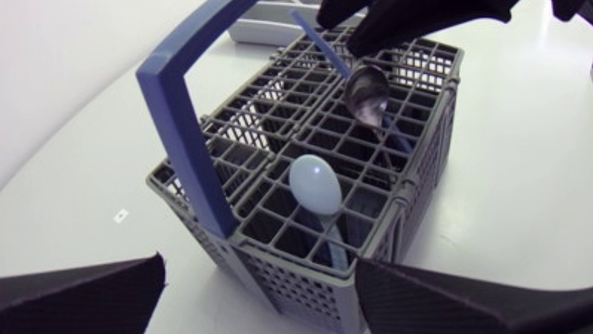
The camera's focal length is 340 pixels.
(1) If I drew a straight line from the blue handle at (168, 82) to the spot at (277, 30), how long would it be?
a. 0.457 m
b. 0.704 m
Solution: a
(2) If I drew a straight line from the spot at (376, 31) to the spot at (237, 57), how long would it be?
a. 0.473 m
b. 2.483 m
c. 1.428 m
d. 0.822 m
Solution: a
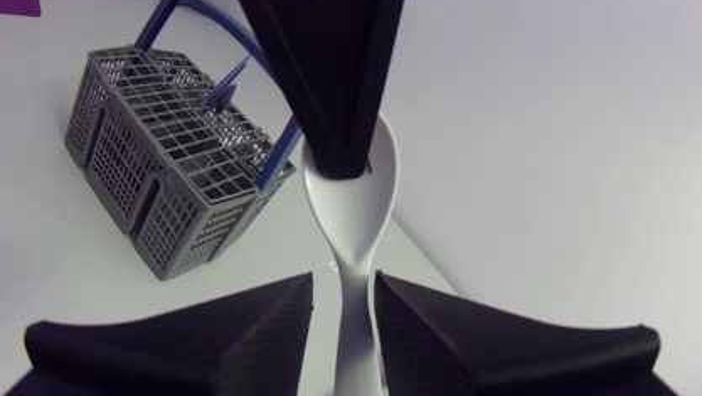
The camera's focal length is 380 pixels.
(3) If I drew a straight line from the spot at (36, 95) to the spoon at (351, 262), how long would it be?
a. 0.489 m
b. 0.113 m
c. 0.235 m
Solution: a
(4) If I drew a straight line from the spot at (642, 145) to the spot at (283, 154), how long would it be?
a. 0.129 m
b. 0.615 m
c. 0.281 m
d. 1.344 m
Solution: b
